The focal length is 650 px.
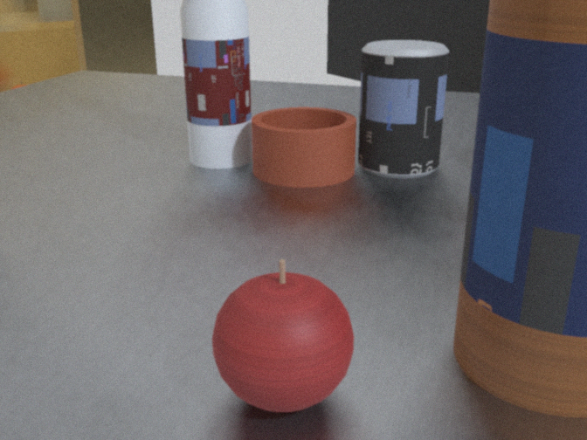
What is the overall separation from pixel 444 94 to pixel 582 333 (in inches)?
13.14

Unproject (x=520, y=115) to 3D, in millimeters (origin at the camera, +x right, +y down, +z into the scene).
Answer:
(86, -40, 247)

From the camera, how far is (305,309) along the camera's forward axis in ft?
0.851

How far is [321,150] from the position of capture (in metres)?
0.538

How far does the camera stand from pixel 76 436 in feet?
0.877

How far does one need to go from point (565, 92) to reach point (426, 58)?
307mm

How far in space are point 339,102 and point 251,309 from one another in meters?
0.629

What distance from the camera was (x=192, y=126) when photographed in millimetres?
592

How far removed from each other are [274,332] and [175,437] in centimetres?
6.3

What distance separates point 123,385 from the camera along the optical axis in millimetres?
299

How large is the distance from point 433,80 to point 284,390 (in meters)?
0.357

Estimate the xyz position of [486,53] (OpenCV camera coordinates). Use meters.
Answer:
(0.079, -0.068, 0.264)

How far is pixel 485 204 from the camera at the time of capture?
27.4cm

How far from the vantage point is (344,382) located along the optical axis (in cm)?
30.0

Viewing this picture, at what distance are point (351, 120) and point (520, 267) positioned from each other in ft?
1.054

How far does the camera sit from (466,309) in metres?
0.299

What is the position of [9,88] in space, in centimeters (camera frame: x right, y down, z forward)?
(-75.3, -34.8, 171.0)

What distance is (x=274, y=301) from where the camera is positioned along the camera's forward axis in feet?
0.854
